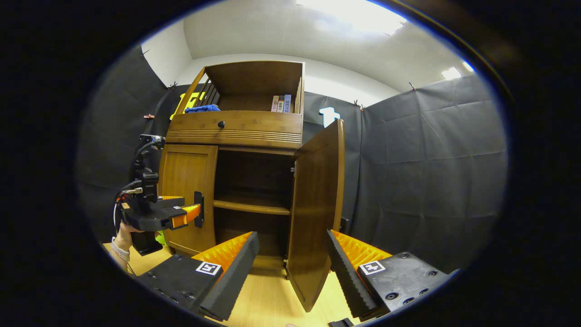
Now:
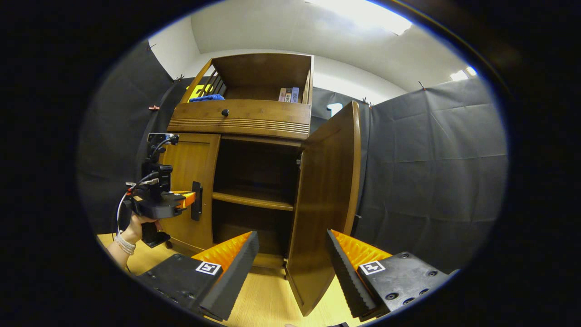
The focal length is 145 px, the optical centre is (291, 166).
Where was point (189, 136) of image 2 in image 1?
[187, 147]
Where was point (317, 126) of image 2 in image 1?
[308, 135]
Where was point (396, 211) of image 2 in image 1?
[390, 210]
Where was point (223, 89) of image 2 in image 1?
[216, 97]
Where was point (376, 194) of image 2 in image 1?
[371, 195]
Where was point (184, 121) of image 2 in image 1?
[181, 132]
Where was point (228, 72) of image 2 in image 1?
[221, 80]
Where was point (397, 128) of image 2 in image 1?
[389, 129]
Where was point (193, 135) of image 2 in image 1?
[191, 146]
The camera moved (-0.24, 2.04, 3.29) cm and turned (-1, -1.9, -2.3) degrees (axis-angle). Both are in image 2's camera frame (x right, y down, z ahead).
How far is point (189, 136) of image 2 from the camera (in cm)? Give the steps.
In image 1: (187, 147)
Lens distortion: too large to triangulate
Depth ≈ 42.3 cm
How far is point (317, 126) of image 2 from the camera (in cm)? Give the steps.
In image 1: (308, 135)
Lens distortion: too large to triangulate
Depth ≈ 106.6 cm
